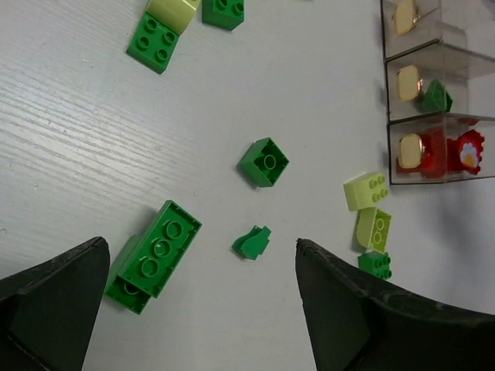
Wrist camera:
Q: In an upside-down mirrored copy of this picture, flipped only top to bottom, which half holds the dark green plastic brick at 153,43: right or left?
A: left
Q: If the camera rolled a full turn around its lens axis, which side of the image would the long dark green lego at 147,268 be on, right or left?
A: left
